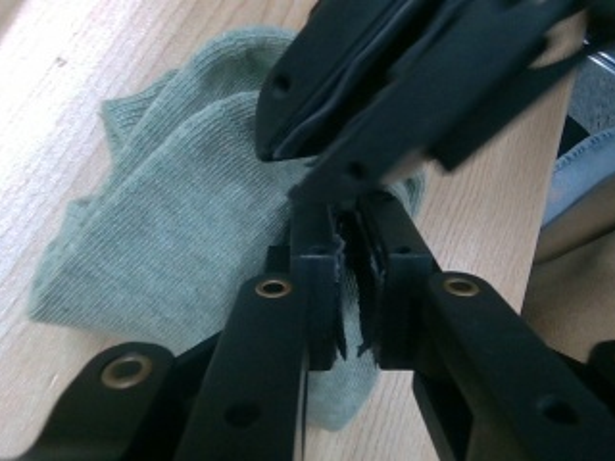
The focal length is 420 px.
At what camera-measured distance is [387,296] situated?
2.89 inches

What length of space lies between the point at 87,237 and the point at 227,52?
0.048 metres

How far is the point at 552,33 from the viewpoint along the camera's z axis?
4.6 centimetres

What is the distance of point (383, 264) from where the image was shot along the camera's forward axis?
0.246 feet

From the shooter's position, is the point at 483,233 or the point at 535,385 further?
the point at 483,233

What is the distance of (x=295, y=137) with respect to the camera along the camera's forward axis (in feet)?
0.209

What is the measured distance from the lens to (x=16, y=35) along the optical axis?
0.376ft

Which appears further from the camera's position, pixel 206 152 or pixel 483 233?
pixel 483 233

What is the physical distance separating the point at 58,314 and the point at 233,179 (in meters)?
0.045

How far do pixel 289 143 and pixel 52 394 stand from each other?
8.9cm

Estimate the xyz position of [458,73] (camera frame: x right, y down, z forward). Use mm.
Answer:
(18, -19, 50)

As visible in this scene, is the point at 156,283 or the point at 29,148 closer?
the point at 156,283

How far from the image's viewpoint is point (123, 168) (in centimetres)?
9.1

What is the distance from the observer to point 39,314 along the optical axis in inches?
3.33

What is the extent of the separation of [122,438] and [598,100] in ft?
4.437

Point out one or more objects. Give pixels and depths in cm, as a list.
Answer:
- grey-green knitted cloth (185, 210): 9.0 cm

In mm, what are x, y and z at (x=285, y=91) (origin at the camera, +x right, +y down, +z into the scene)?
(-3, -20, 61)

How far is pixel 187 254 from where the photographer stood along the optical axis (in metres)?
0.093
